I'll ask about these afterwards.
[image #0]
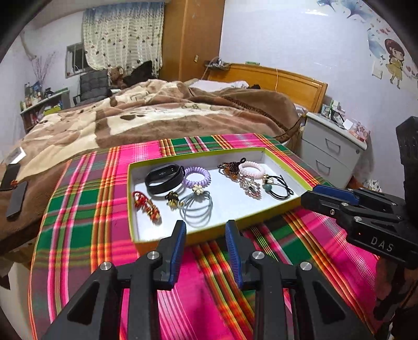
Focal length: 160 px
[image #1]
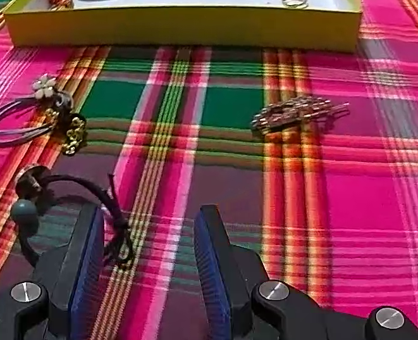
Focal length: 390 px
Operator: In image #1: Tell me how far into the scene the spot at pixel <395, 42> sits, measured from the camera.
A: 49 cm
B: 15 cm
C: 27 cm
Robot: C
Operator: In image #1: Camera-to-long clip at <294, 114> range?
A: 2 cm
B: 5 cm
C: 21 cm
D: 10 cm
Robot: C
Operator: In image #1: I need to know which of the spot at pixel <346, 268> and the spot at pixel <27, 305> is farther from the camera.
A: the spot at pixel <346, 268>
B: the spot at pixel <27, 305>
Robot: A
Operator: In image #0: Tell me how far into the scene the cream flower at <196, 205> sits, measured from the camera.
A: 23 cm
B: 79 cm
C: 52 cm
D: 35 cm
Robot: A
